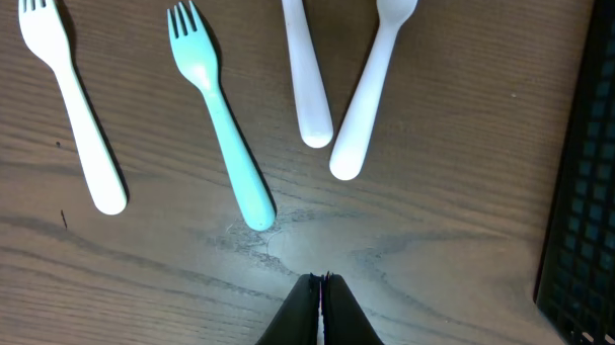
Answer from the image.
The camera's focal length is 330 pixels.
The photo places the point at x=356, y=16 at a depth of 21.4 centimeters.
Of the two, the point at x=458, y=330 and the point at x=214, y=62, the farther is the point at x=458, y=330.
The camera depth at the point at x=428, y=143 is 22.6 centimeters.
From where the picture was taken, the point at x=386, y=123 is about 22.5 centimeters away.
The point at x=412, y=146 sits 22.7 centimeters from the camera.
